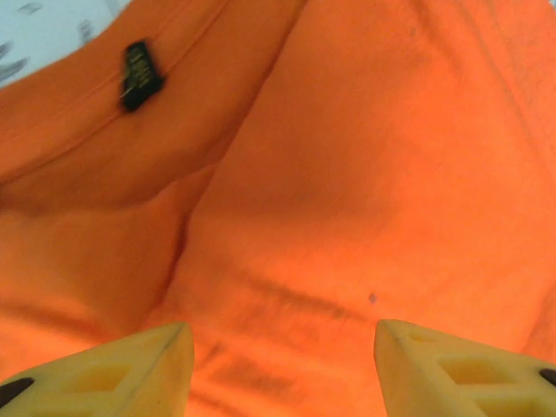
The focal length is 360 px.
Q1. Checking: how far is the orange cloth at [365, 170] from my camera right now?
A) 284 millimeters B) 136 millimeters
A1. B

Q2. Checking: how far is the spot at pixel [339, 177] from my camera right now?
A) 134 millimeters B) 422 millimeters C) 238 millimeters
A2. A

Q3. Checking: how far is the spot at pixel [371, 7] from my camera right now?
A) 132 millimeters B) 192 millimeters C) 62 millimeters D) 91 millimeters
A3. A

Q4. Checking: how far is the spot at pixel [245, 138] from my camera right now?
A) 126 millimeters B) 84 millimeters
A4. A

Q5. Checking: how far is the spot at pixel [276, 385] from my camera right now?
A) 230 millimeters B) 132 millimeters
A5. B

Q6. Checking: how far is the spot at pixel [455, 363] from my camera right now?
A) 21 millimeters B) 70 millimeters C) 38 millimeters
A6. B

